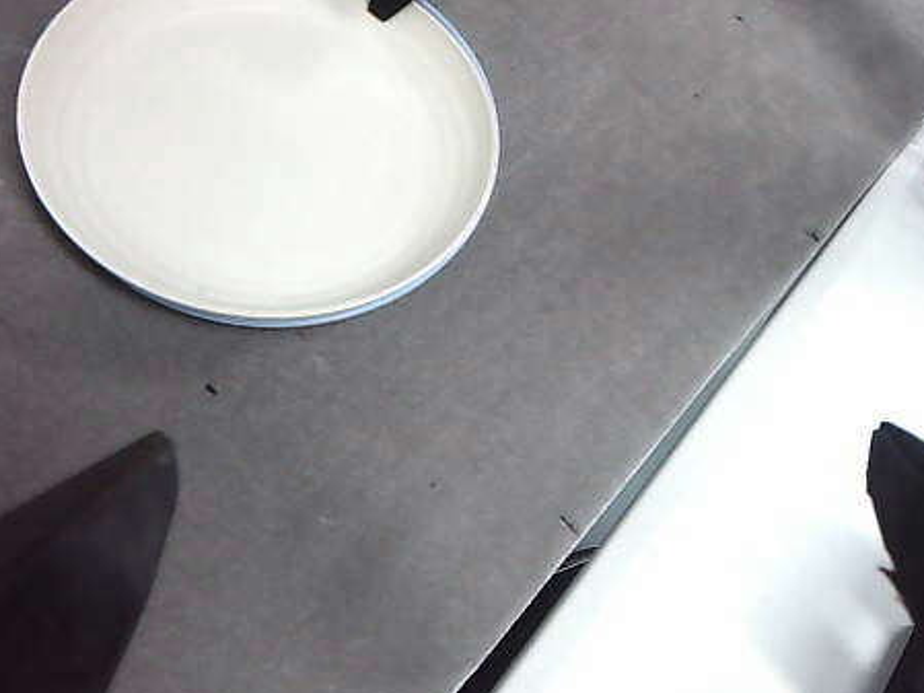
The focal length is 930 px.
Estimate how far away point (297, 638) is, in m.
0.344
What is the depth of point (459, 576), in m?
0.370
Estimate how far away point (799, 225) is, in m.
0.514
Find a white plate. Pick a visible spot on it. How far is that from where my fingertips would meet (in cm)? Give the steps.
Where the fingertips would meet: pixel (533, 453), depth ≈ 12.3 cm
White plate: pixel (270, 155), depth ≈ 44.5 cm
Forward = object depth - fingertip depth = 44.5 - 12.3 = 32.2 cm
Right of the fingertips ≈ -12.2 cm
Down from the fingertips ≈ -6.5 cm
Total distance = √(forward² + right² + down²) = √(32.2² + (-12.2)² + (-6.5)²) = 35.0 cm
